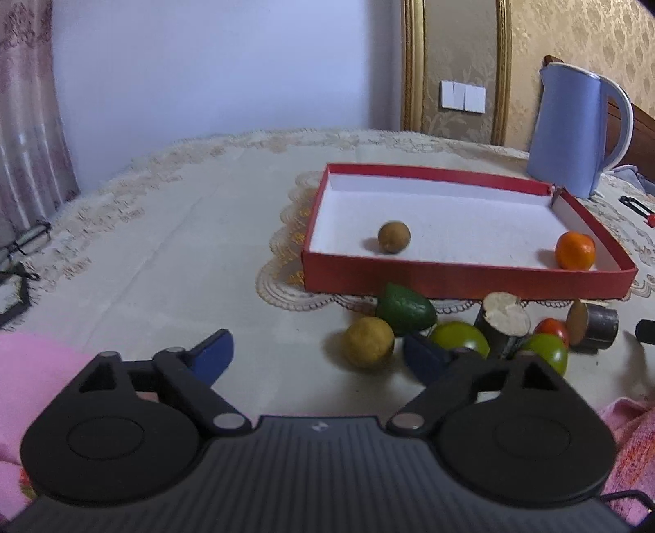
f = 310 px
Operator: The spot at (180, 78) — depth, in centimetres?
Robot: 77.1cm.
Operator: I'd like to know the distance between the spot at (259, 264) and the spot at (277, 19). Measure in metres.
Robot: Straight line: 0.870m.
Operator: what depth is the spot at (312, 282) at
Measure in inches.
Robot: 8.1in from the camera.
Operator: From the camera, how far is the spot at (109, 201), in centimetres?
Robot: The spot at (109, 201) sits about 37.9cm away.
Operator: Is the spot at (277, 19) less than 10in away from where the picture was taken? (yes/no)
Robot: no
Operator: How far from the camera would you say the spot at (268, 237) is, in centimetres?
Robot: Looks like 27.4cm.
